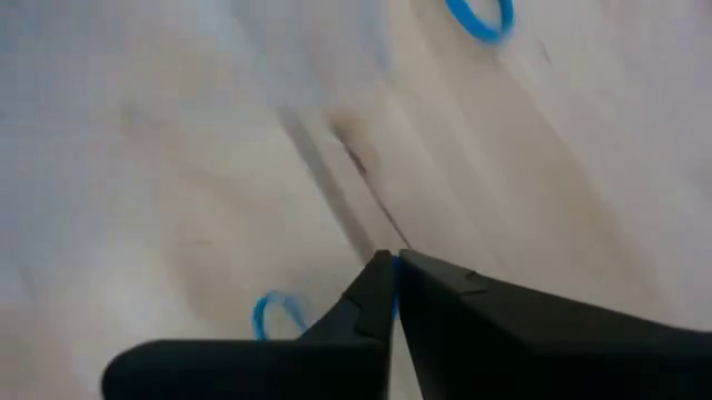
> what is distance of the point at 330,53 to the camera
Maybe 14cm.
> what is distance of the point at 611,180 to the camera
Maybe 13cm.
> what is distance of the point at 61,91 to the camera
Maybe 15cm.
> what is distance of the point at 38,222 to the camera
Maybe 14cm.
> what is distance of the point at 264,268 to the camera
Maybe 14cm.
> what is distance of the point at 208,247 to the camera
Maybe 14cm.
